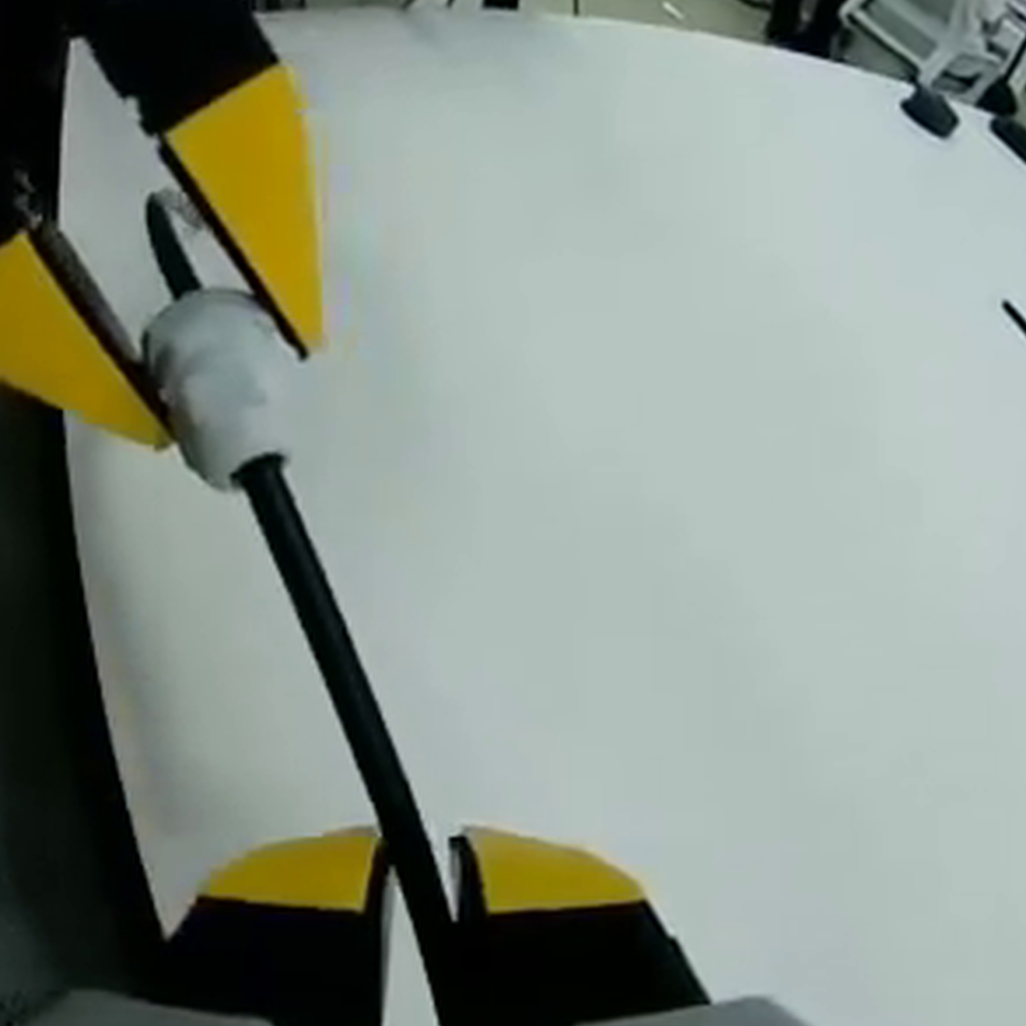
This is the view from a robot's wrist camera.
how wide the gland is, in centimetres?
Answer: 2.2 cm
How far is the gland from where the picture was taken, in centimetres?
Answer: 10.7 cm
